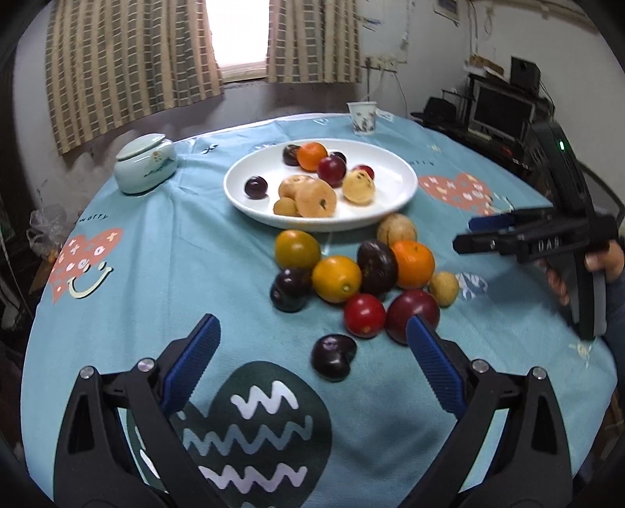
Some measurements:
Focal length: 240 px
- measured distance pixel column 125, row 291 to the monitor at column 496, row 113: 1825 millimeters.
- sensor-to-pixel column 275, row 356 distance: 151 millimeters.
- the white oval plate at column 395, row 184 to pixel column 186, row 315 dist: 297 millimeters.
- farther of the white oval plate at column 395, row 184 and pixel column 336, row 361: The white oval plate at column 395, row 184.
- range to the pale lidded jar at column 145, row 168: 325 millimeters.
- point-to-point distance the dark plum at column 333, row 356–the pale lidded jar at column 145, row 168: 411 millimeters.
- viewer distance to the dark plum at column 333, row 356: 135 millimeters.
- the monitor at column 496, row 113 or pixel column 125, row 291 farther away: The monitor at column 496, row 113.
